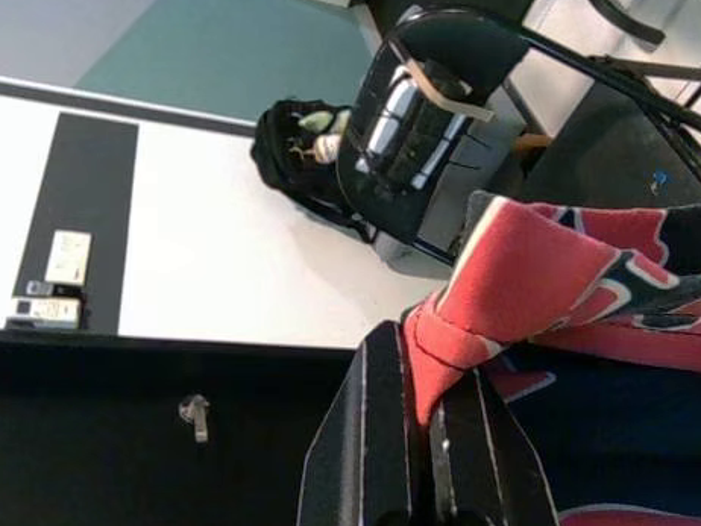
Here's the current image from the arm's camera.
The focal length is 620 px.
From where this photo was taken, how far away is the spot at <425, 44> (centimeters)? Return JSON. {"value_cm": 85.7}
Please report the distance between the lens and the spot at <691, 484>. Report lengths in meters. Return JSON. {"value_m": 0.099}
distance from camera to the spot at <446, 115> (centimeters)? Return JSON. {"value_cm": 84.6}
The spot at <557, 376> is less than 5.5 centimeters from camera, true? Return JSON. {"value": false}
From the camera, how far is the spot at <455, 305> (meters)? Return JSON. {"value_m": 0.074}
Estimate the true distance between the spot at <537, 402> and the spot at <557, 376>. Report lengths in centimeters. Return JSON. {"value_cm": 0.5}
